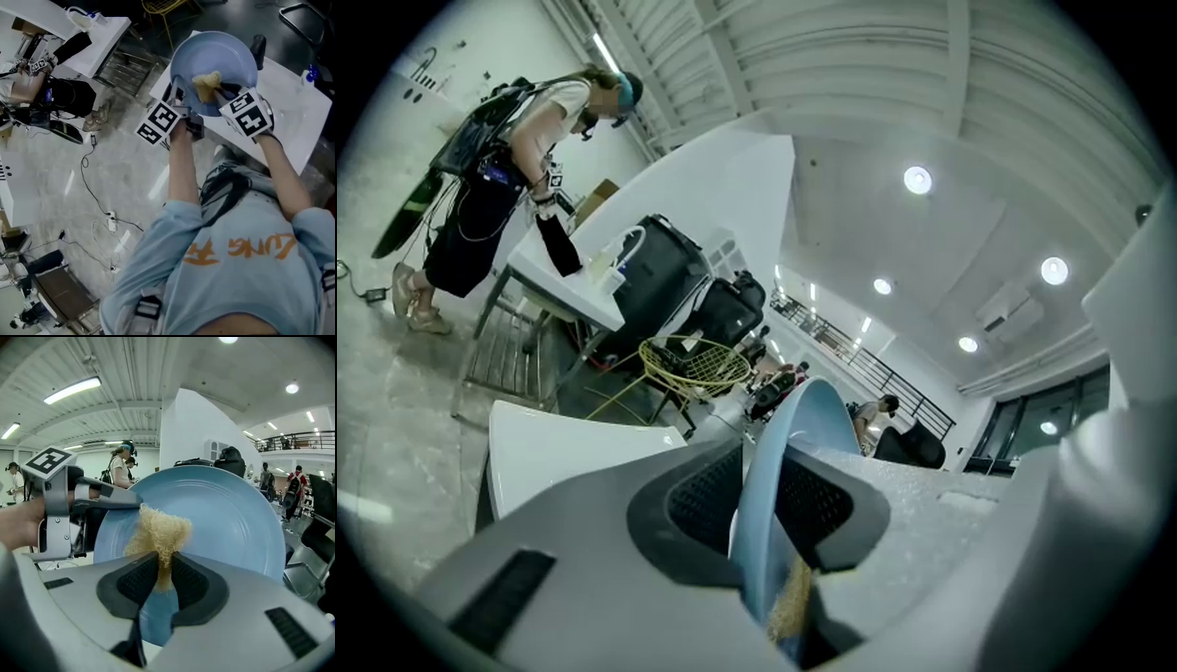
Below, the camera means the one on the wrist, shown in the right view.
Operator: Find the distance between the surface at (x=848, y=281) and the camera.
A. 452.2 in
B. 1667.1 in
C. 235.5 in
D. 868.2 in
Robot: C. 235.5 in
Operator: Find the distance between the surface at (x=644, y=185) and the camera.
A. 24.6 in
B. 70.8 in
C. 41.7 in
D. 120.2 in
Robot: C. 41.7 in
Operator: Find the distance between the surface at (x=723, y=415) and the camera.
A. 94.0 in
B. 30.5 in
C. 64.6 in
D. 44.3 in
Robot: A. 94.0 in
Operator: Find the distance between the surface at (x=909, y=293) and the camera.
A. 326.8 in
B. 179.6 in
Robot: B. 179.6 in
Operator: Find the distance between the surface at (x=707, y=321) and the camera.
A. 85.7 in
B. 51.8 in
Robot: B. 51.8 in
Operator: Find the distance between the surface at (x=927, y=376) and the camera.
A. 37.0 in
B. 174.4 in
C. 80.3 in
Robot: B. 174.4 in
